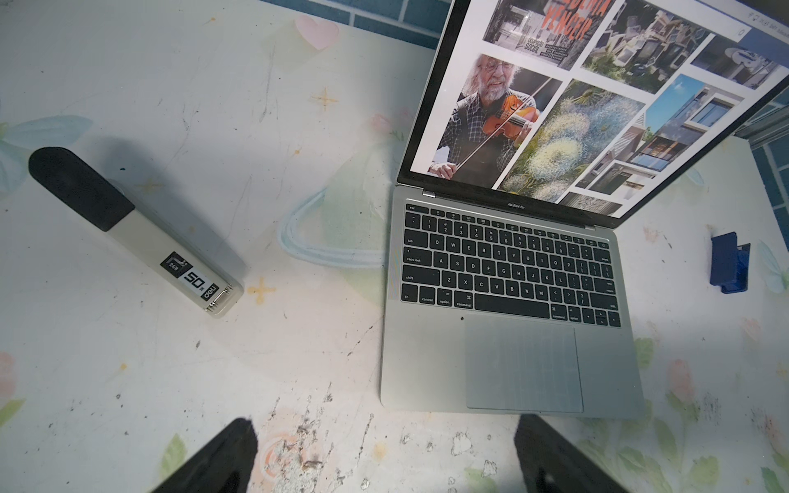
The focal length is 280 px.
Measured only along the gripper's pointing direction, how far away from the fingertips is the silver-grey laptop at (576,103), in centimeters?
Roughly 20.8 centimeters.
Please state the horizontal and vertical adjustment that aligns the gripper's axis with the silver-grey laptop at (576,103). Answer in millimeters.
165 millimeters to the right; 96 millimeters up.
